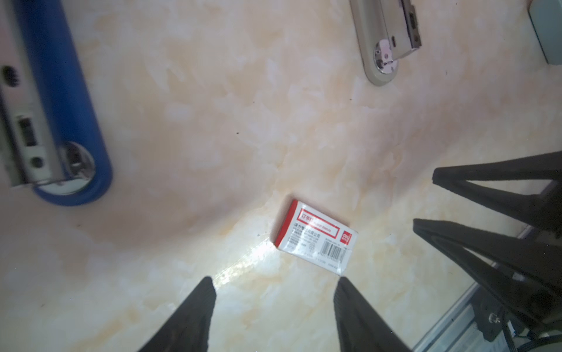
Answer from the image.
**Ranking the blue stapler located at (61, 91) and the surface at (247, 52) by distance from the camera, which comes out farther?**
The surface at (247, 52) is further.

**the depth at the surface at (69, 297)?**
It's roughly 12.1 centimeters from the lens.

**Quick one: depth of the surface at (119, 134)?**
It's 12.5 centimeters away.

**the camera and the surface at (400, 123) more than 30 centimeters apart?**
No.

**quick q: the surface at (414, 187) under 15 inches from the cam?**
Yes.

